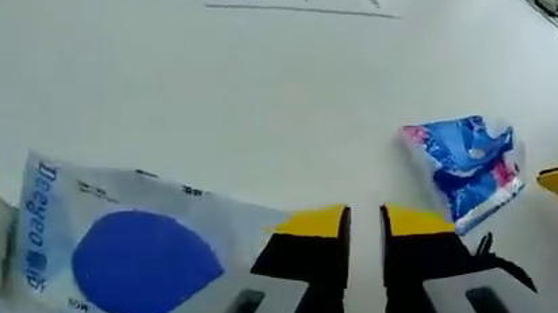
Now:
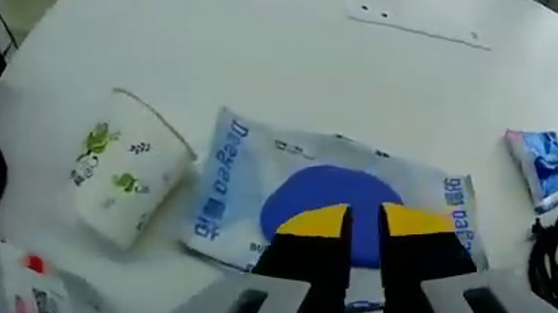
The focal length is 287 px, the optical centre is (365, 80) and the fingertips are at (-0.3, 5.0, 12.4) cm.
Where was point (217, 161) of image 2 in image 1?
[28, 212]
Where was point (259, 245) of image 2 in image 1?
[76, 300]
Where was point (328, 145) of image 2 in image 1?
[131, 184]
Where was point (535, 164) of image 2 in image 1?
[438, 178]
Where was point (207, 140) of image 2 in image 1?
[19, 189]
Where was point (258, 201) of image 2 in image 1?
[69, 252]
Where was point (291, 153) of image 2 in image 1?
[95, 197]
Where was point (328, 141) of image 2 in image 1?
[130, 179]
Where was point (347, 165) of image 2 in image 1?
[152, 209]
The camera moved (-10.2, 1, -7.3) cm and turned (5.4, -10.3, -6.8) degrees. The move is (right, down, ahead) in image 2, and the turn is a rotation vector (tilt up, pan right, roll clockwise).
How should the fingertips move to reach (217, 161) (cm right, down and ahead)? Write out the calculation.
Same point in image 1: (28, 212)
Lens distortion: too large to triangulate
Depth by eye ≈ 16.0 cm
Right of the camera ≈ -9.5 cm
Down from the camera ≈ 5.2 cm
From the fingertips = (right, down, depth) - fingertips = (-9.5, 5.2, 16.0) - (-0.3, 5.0, 12.4) = (-9.2, 0.2, 3.6) cm
If I closed now, would that point be between the fingertips? no
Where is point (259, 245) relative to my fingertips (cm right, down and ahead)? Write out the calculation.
Same point in image 1: (76, 300)
Lens distortion: too large to triangulate
Depth by eye ≈ 14.5 cm
Right of the camera ≈ -6.5 cm
Down from the camera ≈ 10.0 cm
From the fingertips = (right, down, depth) - fingertips = (-6.5, 10.0, 14.5) - (-0.3, 5.0, 12.4) = (-6.2, 5.0, 2.1) cm
If I closed now, would that point be between the fingertips? no
